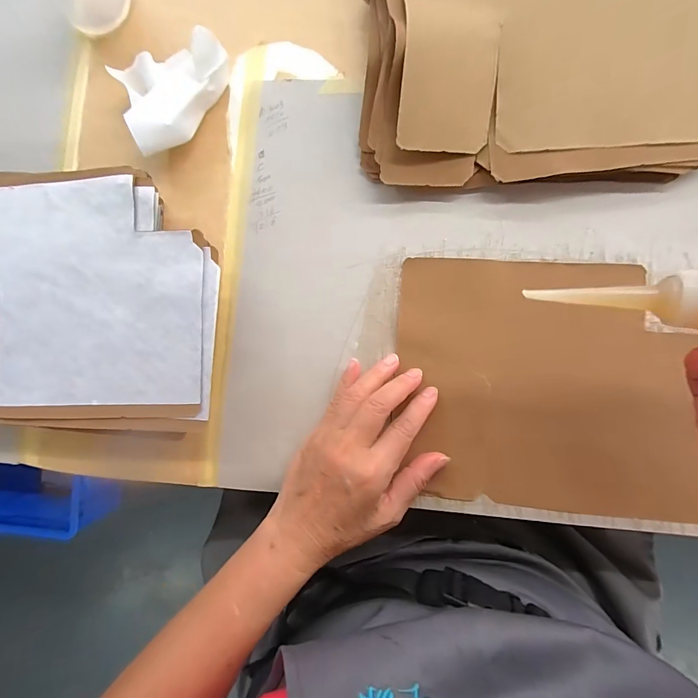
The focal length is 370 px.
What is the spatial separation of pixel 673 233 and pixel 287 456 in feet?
1.18

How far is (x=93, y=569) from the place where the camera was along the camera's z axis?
166.4cm

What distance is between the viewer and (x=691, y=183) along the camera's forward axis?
0.31 m

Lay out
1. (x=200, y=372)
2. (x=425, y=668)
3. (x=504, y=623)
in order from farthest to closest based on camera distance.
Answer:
(x=200, y=372), (x=504, y=623), (x=425, y=668)

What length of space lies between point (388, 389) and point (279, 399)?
0.09 m

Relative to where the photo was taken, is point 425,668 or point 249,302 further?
point 249,302

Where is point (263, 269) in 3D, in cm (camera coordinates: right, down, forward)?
(-7.4, -6.8, 31.4)

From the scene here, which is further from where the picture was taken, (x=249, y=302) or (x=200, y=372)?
(x=249, y=302)

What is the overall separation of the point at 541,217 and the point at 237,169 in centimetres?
26.1

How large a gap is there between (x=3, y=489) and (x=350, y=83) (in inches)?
47.42

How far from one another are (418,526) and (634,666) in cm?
18.4

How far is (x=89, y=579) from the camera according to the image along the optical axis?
164.2cm

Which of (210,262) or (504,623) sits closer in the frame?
(504,623)

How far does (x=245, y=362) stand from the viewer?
1.026ft

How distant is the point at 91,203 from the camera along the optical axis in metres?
0.27

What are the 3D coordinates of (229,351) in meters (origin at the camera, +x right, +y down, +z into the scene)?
(-0.102, 0.002, 0.313)

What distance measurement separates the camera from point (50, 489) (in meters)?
0.92

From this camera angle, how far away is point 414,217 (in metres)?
0.32

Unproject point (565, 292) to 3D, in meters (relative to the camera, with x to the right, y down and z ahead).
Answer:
(0.119, -0.031, 0.212)

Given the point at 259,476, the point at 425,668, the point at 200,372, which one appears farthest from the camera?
the point at 259,476

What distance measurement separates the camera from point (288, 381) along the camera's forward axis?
12.20 inches

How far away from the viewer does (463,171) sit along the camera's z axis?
0.30m

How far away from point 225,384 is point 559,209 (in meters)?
0.31
